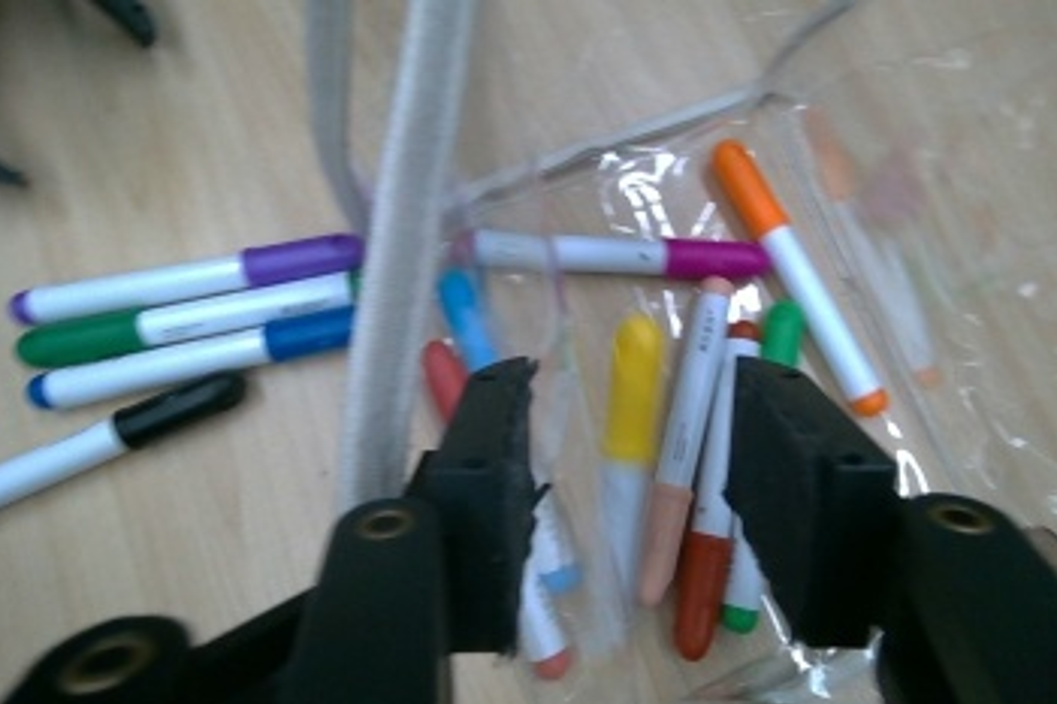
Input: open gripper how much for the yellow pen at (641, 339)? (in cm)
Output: ~2.1 cm
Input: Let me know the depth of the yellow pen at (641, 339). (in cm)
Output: ~27.6 cm
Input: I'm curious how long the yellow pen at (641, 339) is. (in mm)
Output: ~102 mm
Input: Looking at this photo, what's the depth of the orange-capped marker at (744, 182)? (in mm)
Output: ~285 mm
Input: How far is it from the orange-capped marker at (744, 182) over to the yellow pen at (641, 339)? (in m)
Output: ~0.083 m
